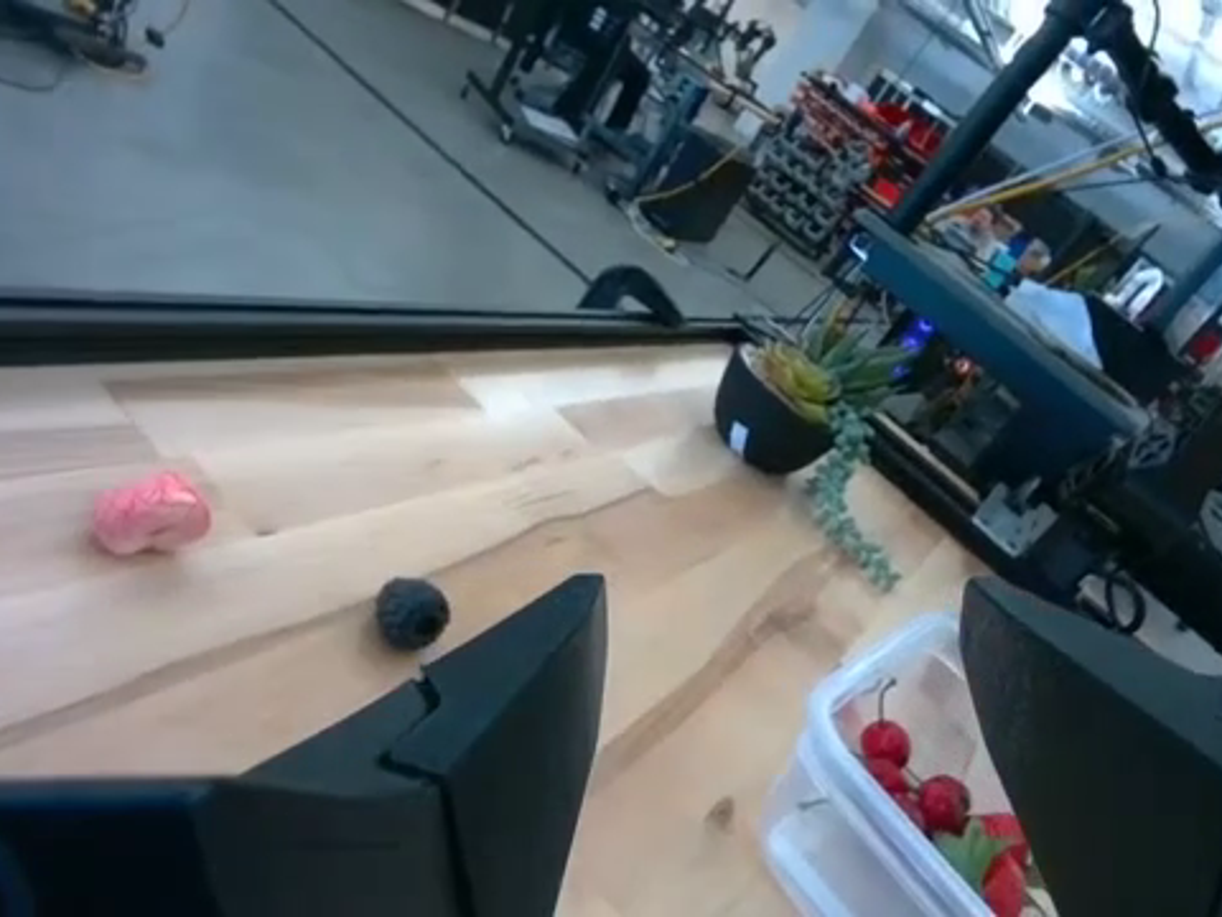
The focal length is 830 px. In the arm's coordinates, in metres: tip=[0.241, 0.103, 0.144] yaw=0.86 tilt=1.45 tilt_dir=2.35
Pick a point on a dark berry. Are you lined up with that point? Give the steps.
Dark berry: pixel (413, 612)
Spot straight below the gripper: below the picture
Offset right in the picture ≈ -0.037 m
Offset up in the picture ≈ 0.134 m
Picture right, in the arm's axes = (cos(yaw), sin(yaw)) = (cos(0.86), sin(0.86)) = (0.652, 0.758)
Picture up, in the arm's axes = (-sin(yaw), cos(yaw)) = (-0.758, 0.652)
Move = offset right × picture right + offset up × picture up = -0.037 × (0.652, 0.758) + 0.134 × (-0.758, 0.652) = (-0.126, 0.059) m
Goal = tip + move = (0.241, 0.103) + (-0.126, 0.059) = (0.115, 0.162) m
Distance to move = √((-0.126)² + 0.059²) = 0.139 m
Lined up (within 0.02 m)? 0.139 ≥ 0.02, so no
